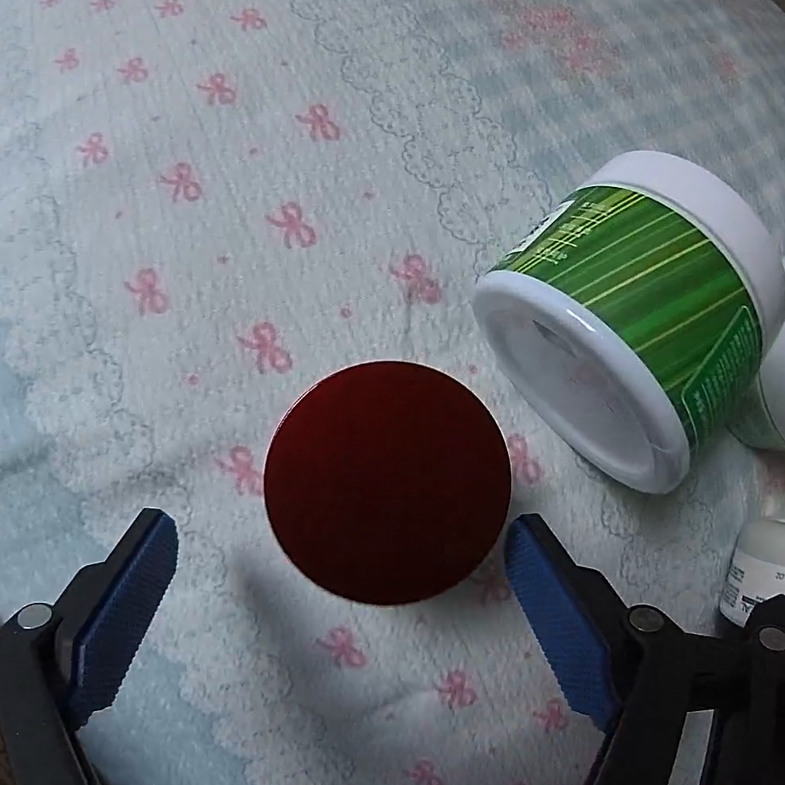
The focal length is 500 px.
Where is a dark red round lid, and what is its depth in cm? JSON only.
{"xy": [384, 473], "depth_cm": 9.5}
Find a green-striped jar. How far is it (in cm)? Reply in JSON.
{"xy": [639, 311], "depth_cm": 7.5}
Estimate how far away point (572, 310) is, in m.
0.08
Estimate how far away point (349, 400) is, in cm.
9.6
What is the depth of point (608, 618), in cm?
6.9
